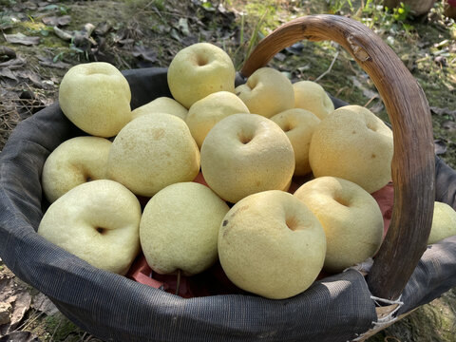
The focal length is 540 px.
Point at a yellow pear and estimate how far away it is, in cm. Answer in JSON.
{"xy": [272, 245], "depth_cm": 43.7}
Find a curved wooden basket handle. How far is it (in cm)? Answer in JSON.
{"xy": [403, 128], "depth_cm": 44.2}
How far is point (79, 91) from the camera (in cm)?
58.2
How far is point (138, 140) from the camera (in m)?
0.54
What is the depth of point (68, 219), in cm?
49.4
